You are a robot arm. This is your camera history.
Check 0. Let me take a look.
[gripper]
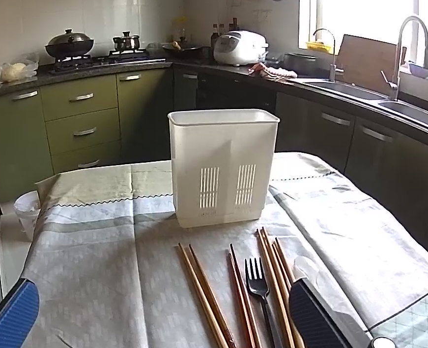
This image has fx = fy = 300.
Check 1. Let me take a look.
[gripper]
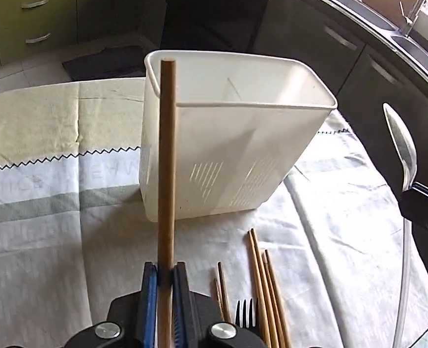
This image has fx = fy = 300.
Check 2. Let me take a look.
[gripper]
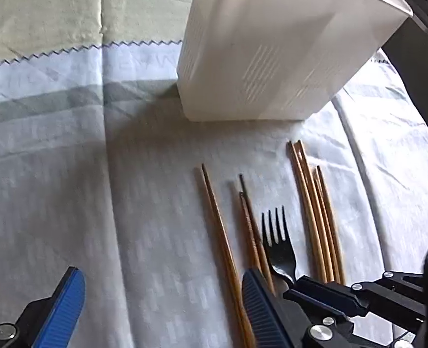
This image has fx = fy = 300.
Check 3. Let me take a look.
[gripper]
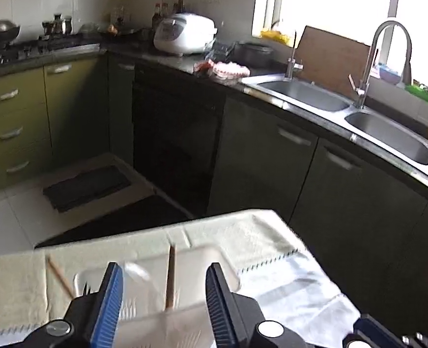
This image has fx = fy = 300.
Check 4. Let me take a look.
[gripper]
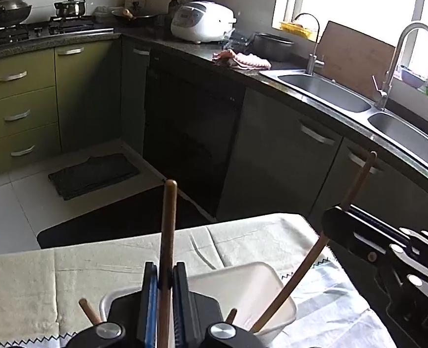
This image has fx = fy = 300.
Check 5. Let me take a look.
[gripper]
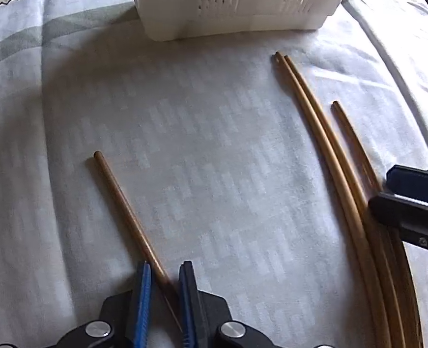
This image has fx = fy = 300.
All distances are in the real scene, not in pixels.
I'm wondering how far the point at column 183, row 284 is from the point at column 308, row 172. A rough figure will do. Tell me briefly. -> ~9 centimeters
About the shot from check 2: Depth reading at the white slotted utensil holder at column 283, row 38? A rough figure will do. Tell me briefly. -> Maybe 17 centimeters.
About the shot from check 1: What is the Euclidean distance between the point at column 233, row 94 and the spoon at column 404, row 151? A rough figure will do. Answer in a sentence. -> I'd say 14 centimeters.
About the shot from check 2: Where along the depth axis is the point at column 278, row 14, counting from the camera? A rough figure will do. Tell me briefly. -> Close to 15 centimeters.
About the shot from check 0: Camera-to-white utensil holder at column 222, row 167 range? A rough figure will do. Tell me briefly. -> Estimated at 40 centimeters.
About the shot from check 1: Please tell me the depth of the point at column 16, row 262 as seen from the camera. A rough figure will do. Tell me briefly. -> Somewhere near 23 centimeters.
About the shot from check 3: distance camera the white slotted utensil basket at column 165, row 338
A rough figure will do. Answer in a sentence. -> Its depth is about 25 centimeters.
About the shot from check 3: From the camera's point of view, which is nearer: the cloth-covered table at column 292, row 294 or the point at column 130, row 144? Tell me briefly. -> Going with the cloth-covered table at column 292, row 294.
